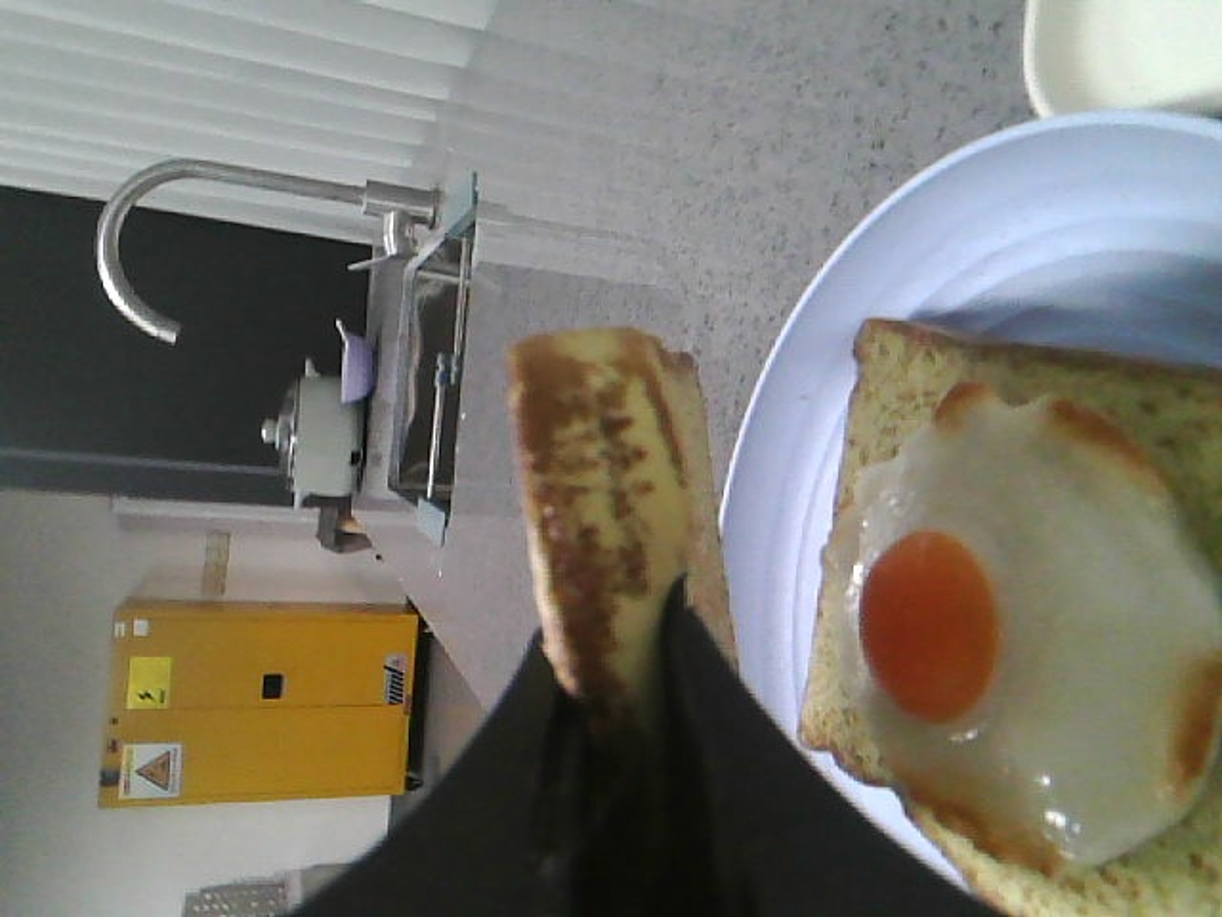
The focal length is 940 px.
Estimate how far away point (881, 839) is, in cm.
6.9
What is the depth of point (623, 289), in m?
0.507
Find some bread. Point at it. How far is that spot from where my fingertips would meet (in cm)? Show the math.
Where the fingertips would meet: at (629, 694), depth: about 11.7 cm
Bread: at (608, 405), depth: about 11.0 cm
Forward = object depth - fingertip depth = 11.0 - 11.7 = -0.7 cm
Right of the fingertips: about -0.3 cm
Down from the fingertips: about -3.5 cm
Straight-line distance = sqrt(forward^2 + right^2 + down^2) = sqrt((-0.7)^2 + (-0.3)^2 + (-3.5)^2) = 3.6 cm
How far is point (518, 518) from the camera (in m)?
0.669
